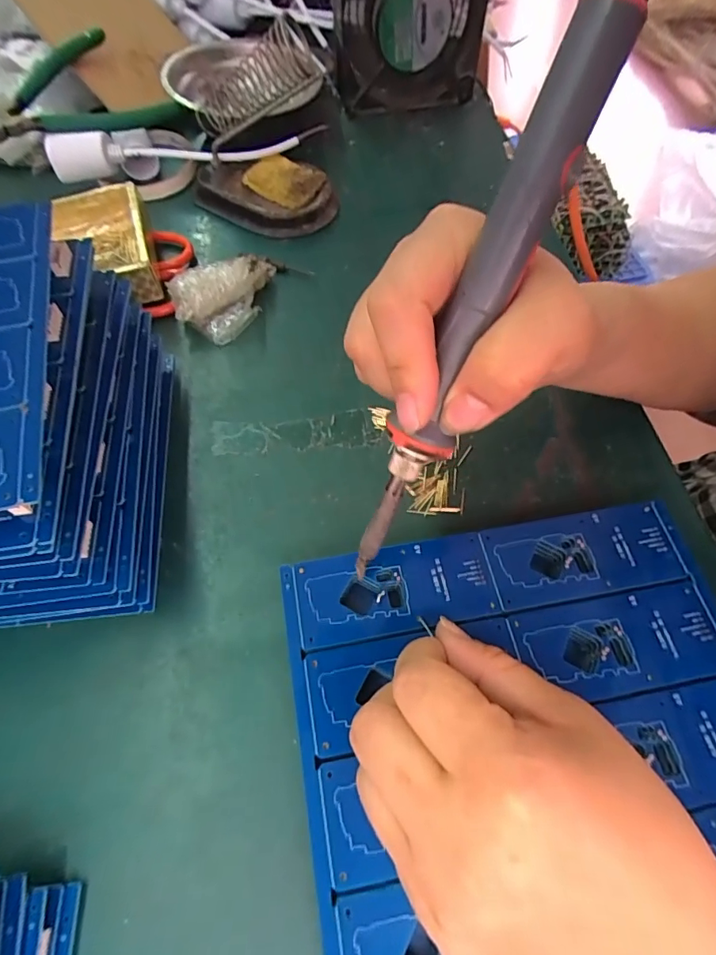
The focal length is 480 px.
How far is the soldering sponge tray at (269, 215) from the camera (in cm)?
36.2
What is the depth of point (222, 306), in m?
0.292
